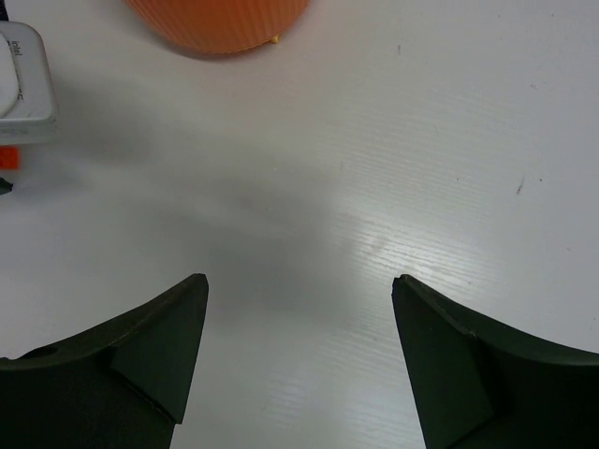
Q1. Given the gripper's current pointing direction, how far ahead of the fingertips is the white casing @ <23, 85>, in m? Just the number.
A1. 0.050

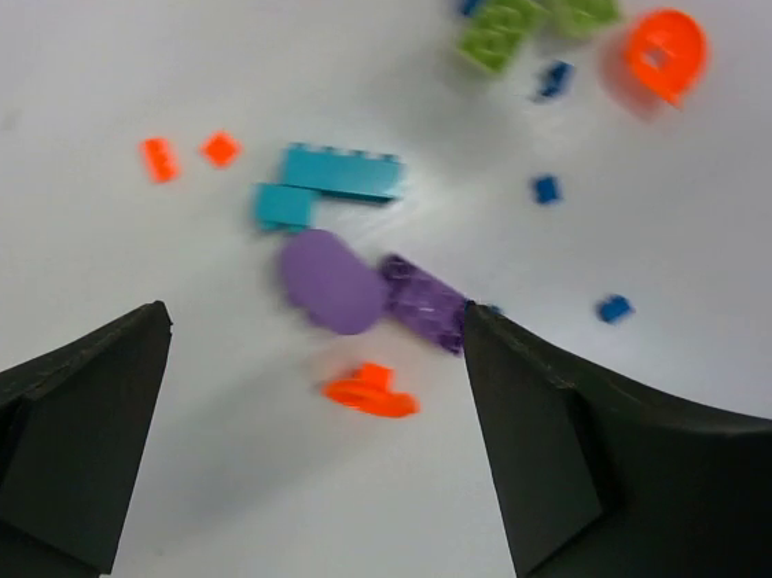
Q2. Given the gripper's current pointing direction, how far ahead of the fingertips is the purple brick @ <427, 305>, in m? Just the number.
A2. 0.085

